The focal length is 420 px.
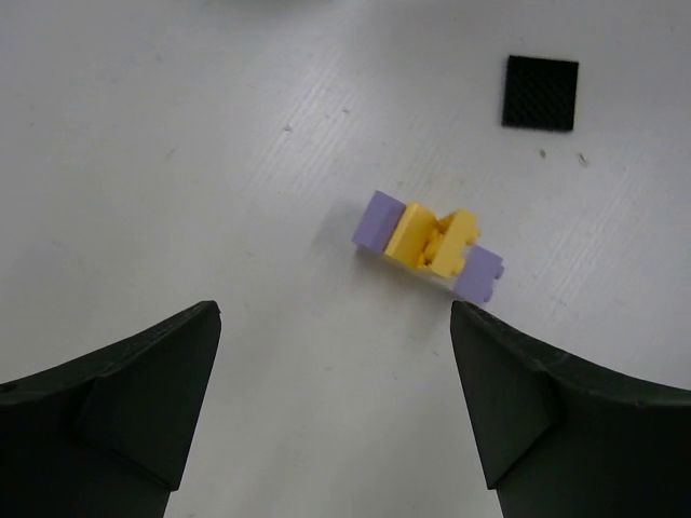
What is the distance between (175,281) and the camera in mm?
284

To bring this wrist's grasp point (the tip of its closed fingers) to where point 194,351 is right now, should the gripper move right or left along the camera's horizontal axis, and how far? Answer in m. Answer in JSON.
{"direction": "left", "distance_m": 0.041}

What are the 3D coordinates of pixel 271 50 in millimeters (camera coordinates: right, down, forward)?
(-53, -147, 286)

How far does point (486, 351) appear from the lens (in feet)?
0.365

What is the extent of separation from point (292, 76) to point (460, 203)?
0.470 ft

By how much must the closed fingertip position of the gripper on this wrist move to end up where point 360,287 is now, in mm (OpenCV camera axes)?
(13, -1, 134)

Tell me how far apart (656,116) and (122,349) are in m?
0.343

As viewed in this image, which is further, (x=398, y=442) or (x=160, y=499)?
(x=398, y=442)

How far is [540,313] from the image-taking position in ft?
0.925

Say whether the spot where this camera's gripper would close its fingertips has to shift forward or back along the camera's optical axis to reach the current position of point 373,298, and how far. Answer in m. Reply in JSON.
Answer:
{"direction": "forward", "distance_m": 0.133}

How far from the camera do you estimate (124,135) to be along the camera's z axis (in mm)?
286

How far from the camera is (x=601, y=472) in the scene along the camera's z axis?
0.063 meters

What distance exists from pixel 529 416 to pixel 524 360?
11 mm

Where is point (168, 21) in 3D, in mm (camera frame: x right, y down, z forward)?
(-123, -168, 287)

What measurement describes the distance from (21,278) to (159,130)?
0.453 feet

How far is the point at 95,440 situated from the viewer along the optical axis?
79 mm

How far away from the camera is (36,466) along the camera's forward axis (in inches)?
2.55

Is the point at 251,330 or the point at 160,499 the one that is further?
the point at 251,330

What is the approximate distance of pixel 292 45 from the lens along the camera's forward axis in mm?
286

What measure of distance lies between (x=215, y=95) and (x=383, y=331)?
7.74 inches

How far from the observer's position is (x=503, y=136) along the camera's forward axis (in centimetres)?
28.4

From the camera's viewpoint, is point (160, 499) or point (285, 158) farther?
point (285, 158)

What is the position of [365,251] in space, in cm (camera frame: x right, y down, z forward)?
(1.1, -0.9, 28.3)

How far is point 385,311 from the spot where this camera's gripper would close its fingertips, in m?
0.137

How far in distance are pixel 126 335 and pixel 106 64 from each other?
0.610 feet
